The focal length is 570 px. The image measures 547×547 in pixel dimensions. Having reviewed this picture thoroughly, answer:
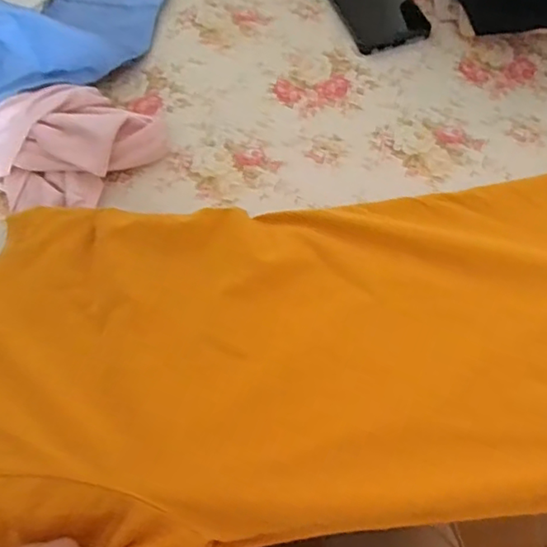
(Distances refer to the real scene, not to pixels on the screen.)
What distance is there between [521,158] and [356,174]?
0.15 meters

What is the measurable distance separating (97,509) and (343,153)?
1.158 ft

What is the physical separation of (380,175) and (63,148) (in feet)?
0.91

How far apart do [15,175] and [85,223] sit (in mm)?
114

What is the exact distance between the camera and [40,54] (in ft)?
2.00

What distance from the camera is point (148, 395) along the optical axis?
16.81 inches

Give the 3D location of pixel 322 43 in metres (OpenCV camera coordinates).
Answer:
(0.057, -0.235, 0.617)

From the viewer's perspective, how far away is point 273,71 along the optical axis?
60.6 cm

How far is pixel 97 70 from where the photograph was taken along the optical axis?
24.22 inches

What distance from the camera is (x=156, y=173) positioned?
1.793 feet

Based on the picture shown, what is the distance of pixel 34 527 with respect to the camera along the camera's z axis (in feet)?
1.30

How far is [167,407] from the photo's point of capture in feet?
1.39

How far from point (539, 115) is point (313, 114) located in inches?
8.40

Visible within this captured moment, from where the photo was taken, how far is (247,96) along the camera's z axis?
58.7 centimetres

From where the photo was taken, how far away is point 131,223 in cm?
47.1

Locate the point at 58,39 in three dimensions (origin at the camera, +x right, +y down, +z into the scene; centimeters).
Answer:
(-20.1, -22.2, 61.4)

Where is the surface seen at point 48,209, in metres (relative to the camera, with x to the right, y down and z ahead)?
(-0.182, -0.050, 0.516)

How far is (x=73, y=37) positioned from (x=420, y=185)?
0.38m
